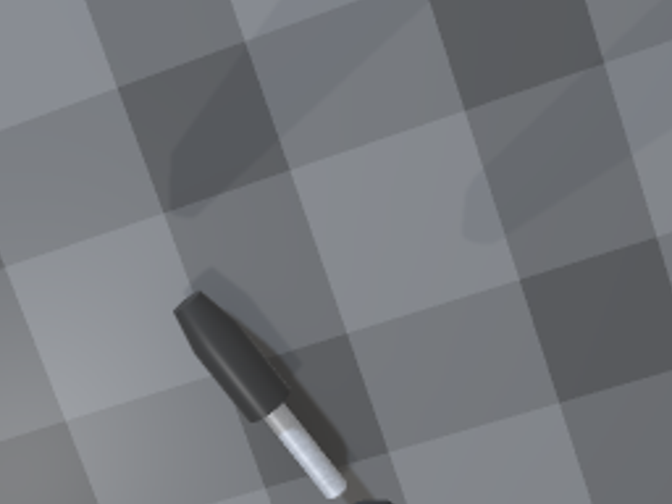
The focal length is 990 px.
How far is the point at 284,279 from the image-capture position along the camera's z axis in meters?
0.156

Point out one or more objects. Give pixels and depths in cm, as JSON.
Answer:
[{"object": "plug", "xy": [253, 384], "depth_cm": 15.1}]

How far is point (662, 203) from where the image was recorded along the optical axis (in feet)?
0.512

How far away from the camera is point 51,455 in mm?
161

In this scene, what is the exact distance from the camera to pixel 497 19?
0.487ft
